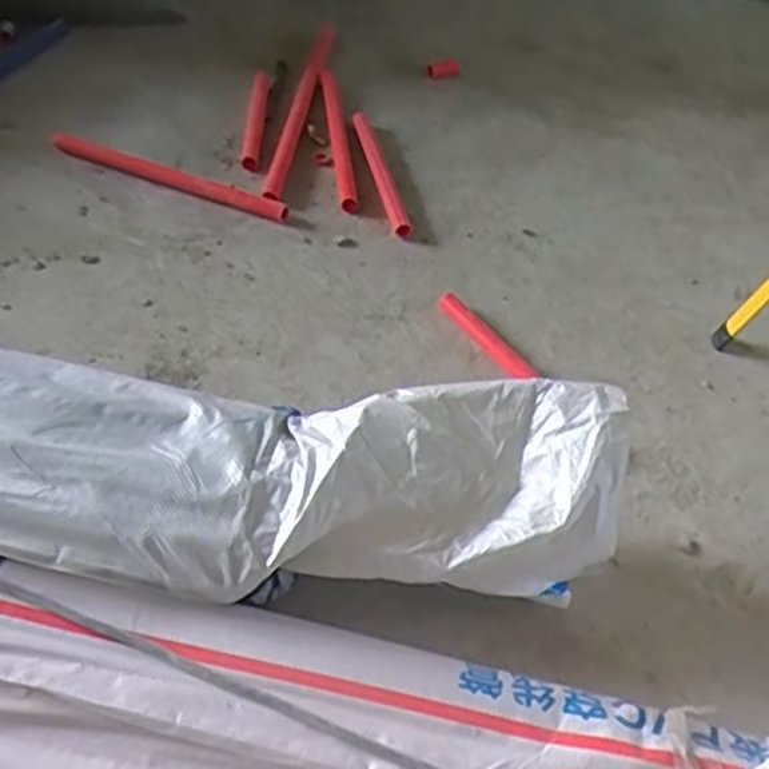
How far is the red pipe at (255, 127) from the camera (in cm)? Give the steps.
Opposite edges: (263, 71), (248, 170)
Real span ≈ 12.7 cm
Span in pixels = √((263 - 248)² + (170 - 71)²) = 100 px
Focal length ≈ 820 px
Distance from the camera = focal length × real span / span in pixels = 820 × 12.7 / 100 = 104.1 cm
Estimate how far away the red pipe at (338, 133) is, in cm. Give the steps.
Opposite edges: (327, 70), (351, 213)
Real span ≈ 18.2 cm
Span in pixels = √((351 - 327)² + (213 - 70)²) = 145 px
Distance from the camera = focal length × real span / span in pixels = 820 × 18.2 / 145 = 102.9 cm
